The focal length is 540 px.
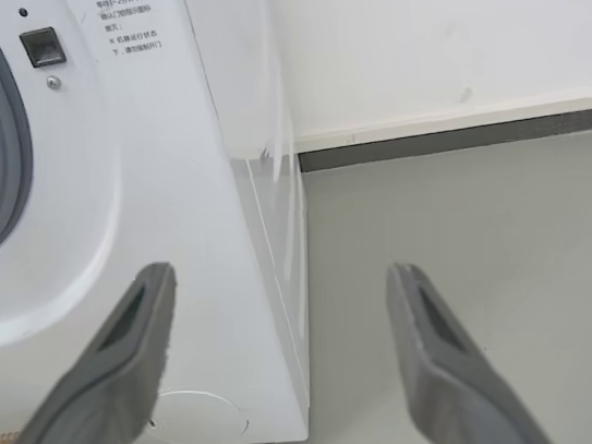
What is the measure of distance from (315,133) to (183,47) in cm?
72.7

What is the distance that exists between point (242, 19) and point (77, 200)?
235mm

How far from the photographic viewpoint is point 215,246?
40.9 centimetres

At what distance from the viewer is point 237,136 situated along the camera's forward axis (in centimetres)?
40.1

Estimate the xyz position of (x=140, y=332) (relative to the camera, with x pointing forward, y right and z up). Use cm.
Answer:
(8.8, -2.6, -1.8)

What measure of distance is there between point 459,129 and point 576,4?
262 mm

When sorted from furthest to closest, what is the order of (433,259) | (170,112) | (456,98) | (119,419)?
(456,98) > (433,259) > (170,112) > (119,419)

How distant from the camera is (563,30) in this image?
2.984 feet

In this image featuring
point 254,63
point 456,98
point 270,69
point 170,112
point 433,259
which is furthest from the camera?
point 456,98

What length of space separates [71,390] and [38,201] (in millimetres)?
373

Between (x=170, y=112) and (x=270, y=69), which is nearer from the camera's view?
(x=170, y=112)

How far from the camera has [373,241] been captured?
88.3cm

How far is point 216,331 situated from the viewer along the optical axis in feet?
1.542

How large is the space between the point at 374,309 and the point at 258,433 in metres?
0.264

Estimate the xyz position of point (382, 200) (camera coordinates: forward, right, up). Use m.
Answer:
(0.965, 0.151, 0.039)

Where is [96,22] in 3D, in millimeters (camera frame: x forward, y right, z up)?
(307, -114, 114)

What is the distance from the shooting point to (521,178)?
0.939 metres

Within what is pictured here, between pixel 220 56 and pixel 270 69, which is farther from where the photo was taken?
pixel 270 69

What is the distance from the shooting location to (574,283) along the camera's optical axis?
0.738 meters

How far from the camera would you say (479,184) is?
947 mm

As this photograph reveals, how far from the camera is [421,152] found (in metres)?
1.051

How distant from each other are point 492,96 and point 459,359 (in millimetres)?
978

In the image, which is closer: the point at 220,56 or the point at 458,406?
the point at 458,406
